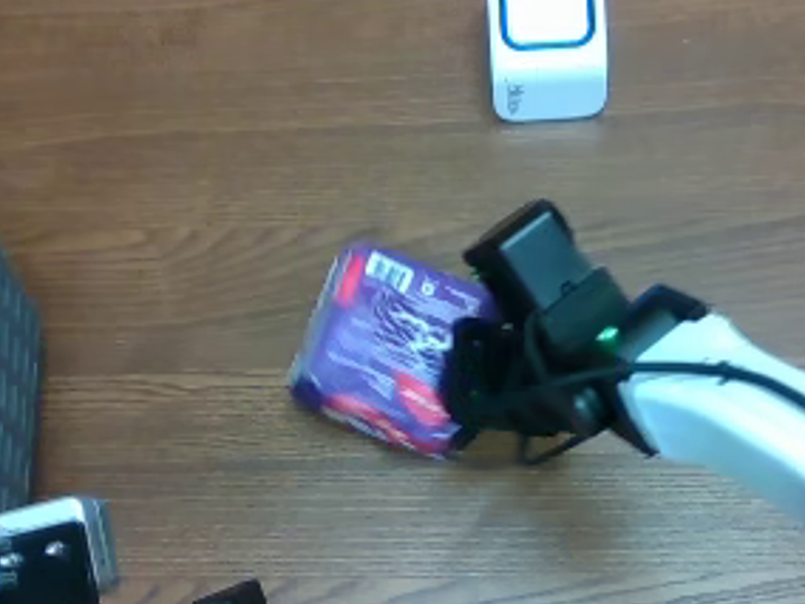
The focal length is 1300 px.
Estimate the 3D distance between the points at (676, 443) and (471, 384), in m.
0.20
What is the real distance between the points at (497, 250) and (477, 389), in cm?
12.3
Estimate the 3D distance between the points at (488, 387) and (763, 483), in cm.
26.7
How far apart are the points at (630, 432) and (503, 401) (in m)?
0.15
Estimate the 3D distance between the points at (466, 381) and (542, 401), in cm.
6.0
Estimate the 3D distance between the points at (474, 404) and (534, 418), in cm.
3.8
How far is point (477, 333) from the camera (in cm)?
82.1
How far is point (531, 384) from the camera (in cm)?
78.3
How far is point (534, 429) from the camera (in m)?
0.83
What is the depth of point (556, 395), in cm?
68.3
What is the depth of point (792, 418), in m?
0.56
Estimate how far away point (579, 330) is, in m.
0.71
